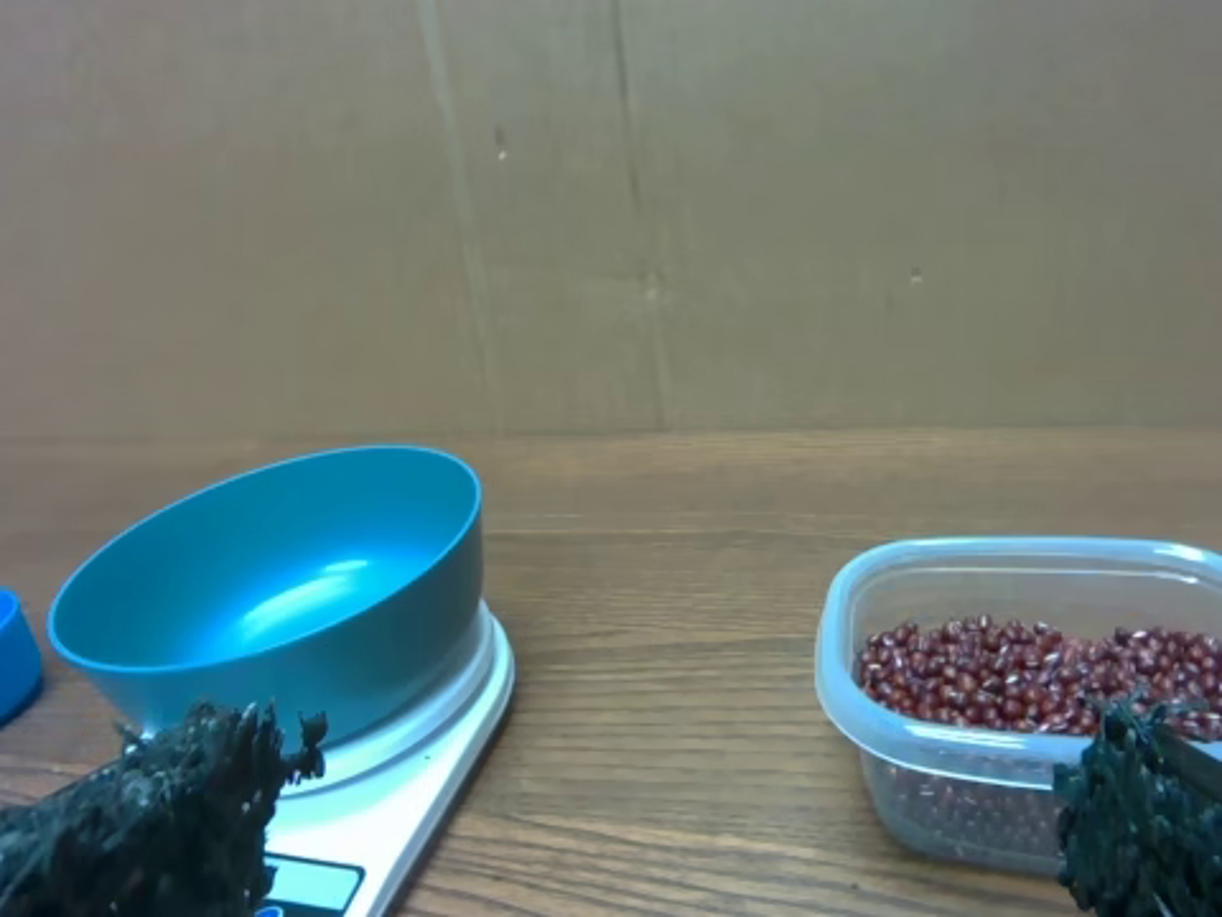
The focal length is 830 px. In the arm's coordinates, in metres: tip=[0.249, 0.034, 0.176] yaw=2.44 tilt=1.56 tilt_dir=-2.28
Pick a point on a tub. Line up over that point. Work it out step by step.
Tub: at (1078, 548)
Spot straight below the gripper: below the picture
Error right in the picture ≈ 0.144 m
Error up in the picture ≈ 0.209 m
Picture right, in the arm's axes = (cos(yaw), sin(yaw)) = (cos(2.44), sin(2.44)) = (-0.764, 0.645)
Picture up, in the arm's axes = (-sin(yaw), cos(yaw)) = (-0.645, -0.764)
Move = error right · picture right + error up · picture up = 0.144 · (-0.764, 0.645) + 0.209 · (-0.645, -0.764) = (-0.245, -0.067) m
Target = tip + move = (0.249, 0.034) + (-0.245, -0.067) = (0.004, -0.033) m
Distance to move = √((-0.245)² + (-0.067)²) = 0.254 m
Lined up before the move (within 0.02 m)? 0.254 ≥ 0.02, so no
